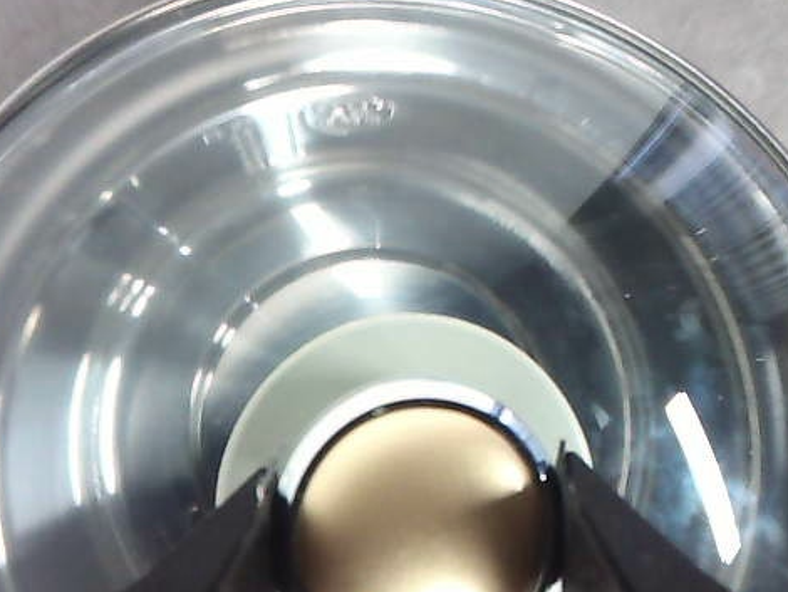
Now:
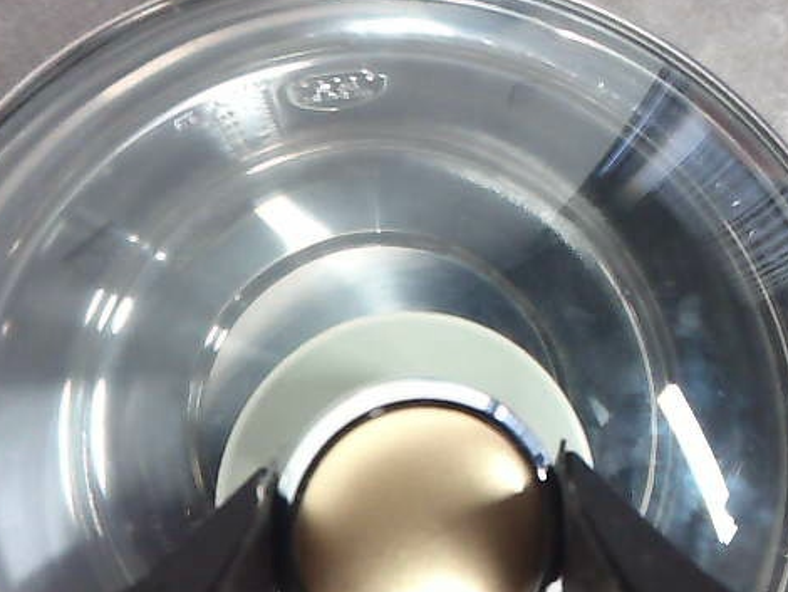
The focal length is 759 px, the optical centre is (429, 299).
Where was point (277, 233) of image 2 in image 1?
[285, 243]
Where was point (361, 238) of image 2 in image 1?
[362, 253]
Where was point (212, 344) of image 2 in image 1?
[220, 341]
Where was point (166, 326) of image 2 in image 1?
[177, 324]
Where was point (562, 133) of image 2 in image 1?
[552, 161]
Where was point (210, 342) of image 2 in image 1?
[218, 340]
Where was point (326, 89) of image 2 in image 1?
[338, 115]
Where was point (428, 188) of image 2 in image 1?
[427, 209]
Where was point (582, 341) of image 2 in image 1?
[564, 358]
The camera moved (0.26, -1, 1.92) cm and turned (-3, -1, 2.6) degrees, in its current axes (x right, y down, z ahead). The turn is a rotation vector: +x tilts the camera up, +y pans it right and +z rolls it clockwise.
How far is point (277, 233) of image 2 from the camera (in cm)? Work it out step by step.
Match in image 1: (285, 243)
Lens distortion: small
With the camera's turn undone = (285, 243) rotated by (3, 1, -2.6) degrees = (295, 209)
Shift in y = 209 - 233 = -24 px
Pixels from centre = 209 - 299 = -90 px
Depth = (focal length * move down - pixels from centre * move ahead) / shift = (759 * (-1) - (-90) * 1.92) / (-24) = (-759 - (-172.8)) / (-24) = -586.2 / (-24) = 24.4 cm
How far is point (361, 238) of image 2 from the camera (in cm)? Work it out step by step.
Match in image 1: (362, 253)
Lens distortion: small
With the camera's turn undone = (362, 253) rotated by (3, 1, -2.6) degrees = (372, 216)
Shift in y = 216 - 238 = -22 px
Pixels from centre = 216 - 299 = -83 px
Depth = (focal length * move down - pixels from centre * move ahead) / shift = (759 * (-1) - (-83) * 1.92) / (-22) = (-759 - (-159.36)) / (-22) = -599.64 / (-22) = 27.3 cm
